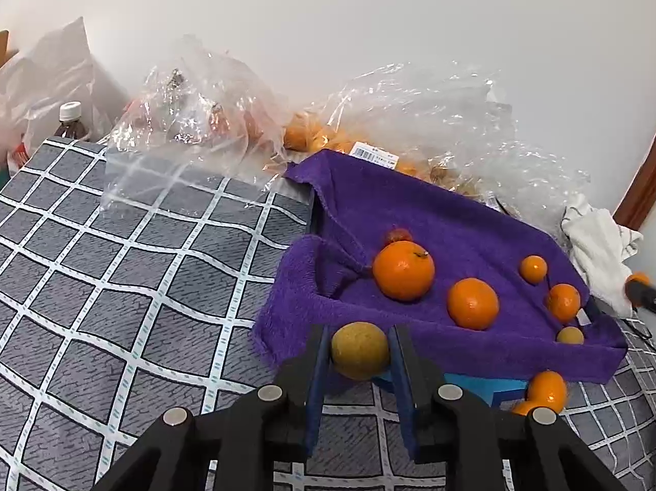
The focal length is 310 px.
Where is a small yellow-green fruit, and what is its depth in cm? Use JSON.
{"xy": [358, 344], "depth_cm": 10.8}
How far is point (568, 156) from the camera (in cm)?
49.1
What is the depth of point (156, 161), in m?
0.22
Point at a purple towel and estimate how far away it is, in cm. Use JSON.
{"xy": [369, 188], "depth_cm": 31.3}
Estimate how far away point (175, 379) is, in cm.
11.9
